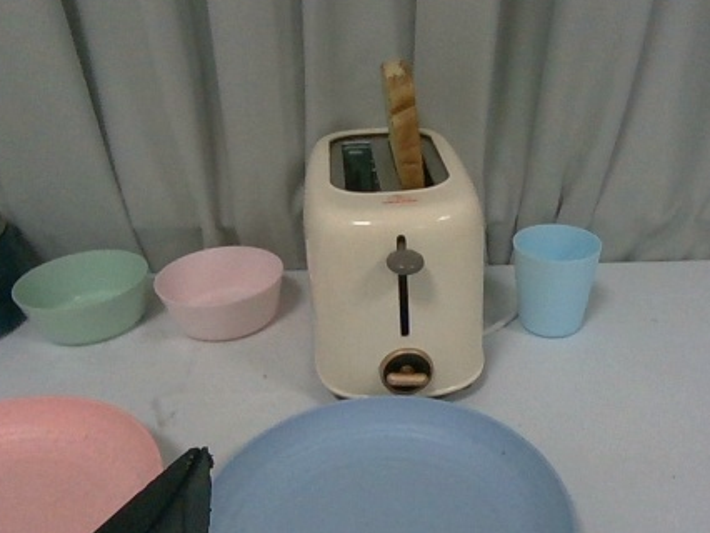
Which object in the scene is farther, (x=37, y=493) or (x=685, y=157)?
(x=685, y=157)

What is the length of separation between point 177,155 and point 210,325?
179 millimetres

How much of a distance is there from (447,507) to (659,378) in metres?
0.231

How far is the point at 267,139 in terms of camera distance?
2.108 feet

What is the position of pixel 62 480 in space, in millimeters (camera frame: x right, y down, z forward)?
(-203, 150, 467)

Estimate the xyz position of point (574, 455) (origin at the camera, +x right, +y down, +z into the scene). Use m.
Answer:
(0.157, 0.136, 0.459)

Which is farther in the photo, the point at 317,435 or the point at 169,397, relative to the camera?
the point at 169,397

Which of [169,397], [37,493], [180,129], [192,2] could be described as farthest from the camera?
[180,129]

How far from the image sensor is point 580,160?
2.096 ft

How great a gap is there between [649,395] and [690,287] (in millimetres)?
205

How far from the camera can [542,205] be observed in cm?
66.3

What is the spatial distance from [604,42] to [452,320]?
0.959 ft

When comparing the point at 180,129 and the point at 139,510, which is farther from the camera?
the point at 180,129

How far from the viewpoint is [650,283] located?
2.202ft

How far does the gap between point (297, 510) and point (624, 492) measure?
0.218 metres

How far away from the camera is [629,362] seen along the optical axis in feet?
1.820

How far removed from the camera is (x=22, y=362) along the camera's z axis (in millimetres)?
614

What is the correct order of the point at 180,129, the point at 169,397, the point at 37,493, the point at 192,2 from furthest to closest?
1. the point at 180,129
2. the point at 192,2
3. the point at 169,397
4. the point at 37,493

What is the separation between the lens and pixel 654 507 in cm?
41.1

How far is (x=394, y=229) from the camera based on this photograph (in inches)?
17.59

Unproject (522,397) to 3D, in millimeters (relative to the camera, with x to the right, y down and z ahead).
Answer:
(135, 105, 521)

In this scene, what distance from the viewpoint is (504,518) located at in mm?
407

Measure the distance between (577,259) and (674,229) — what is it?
20.6 centimetres
